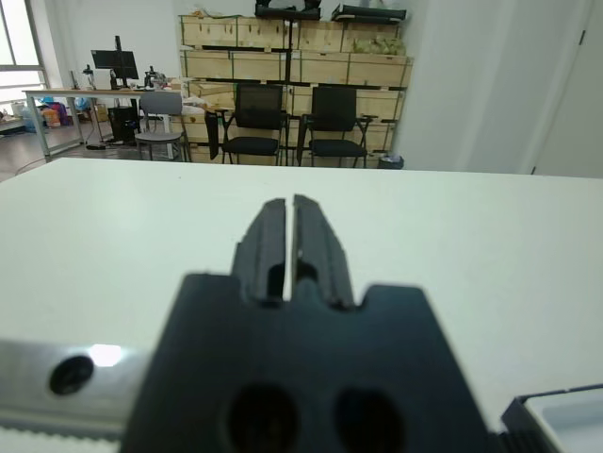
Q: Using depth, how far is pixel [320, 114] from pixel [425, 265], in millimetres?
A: 2375 mm
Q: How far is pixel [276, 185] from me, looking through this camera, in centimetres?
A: 51.7 cm
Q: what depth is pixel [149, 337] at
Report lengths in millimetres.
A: 210 mm
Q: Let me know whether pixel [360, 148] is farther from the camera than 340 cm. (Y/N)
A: N
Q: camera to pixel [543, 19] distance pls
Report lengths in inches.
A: 77.2 in
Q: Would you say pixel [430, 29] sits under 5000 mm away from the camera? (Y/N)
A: Y
